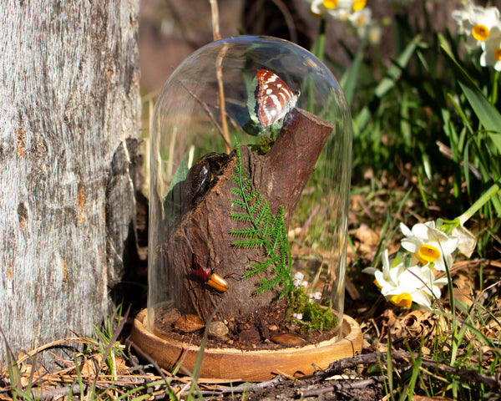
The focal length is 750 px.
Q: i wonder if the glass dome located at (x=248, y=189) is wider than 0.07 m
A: Yep.
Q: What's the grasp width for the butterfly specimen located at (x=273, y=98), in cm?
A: Maybe 3.4 cm.
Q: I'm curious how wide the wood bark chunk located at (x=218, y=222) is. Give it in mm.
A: I'd estimate 93 mm.
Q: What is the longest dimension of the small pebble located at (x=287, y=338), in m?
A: I'd say 0.025 m.
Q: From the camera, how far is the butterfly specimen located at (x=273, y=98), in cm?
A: Roughly 58.2 cm from the viewpoint.
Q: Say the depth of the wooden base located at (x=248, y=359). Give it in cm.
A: About 54.3 cm.
